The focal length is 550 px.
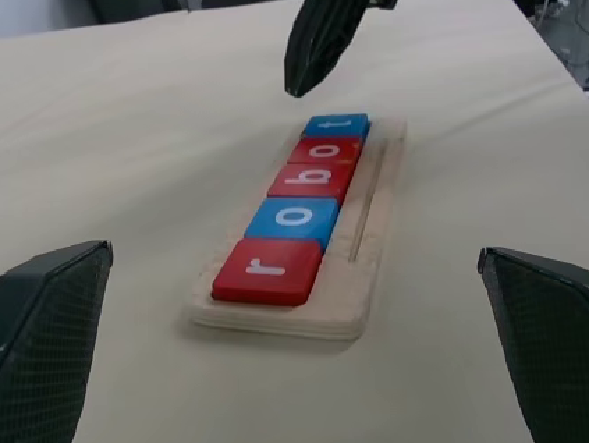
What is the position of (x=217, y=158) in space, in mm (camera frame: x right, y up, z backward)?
(-46, 38, -328)

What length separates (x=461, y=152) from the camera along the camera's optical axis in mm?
293

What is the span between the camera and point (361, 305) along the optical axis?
186 millimetres

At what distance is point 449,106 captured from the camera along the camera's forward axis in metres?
0.348

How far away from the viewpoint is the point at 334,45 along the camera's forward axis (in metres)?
0.308

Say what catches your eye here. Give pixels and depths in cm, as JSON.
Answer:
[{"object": "tray", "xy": [287, 315], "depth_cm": 18.3}]

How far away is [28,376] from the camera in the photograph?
6.4 centimetres

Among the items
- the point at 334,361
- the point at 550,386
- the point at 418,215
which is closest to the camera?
the point at 550,386

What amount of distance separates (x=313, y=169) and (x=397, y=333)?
0.108 metres

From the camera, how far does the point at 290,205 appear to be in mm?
237

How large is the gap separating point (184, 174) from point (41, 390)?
0.834ft

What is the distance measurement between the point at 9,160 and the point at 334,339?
307mm

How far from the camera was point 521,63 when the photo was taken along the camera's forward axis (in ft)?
1.323

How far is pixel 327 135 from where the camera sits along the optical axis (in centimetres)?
29.8

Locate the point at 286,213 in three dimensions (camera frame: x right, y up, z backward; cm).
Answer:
(-0.4, 0.3, -23.1)

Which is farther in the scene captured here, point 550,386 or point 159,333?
point 159,333

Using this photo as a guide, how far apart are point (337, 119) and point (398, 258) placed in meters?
0.119

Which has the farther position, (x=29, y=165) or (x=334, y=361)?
(x=29, y=165)
